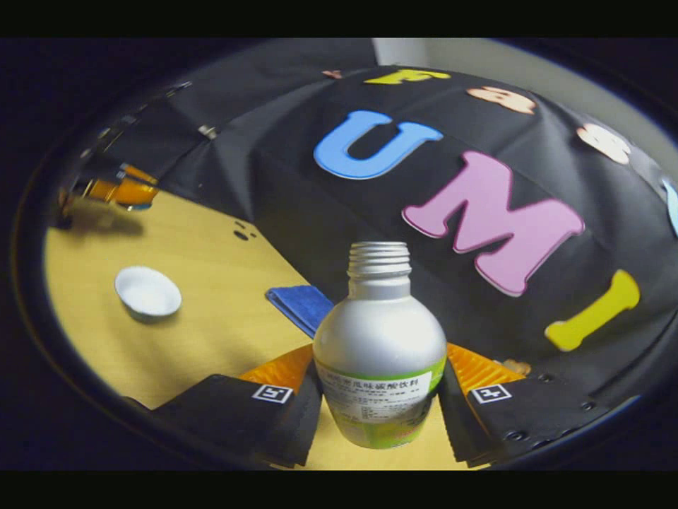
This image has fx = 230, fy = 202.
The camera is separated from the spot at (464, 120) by 43 centimetres.
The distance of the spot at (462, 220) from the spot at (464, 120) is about 33 centimetres.
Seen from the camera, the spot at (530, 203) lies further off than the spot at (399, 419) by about 28 centimetres.
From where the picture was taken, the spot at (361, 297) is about 10 centimetres away.
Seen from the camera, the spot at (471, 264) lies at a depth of 43 centimetres.
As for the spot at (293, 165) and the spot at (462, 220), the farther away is the spot at (293, 165).
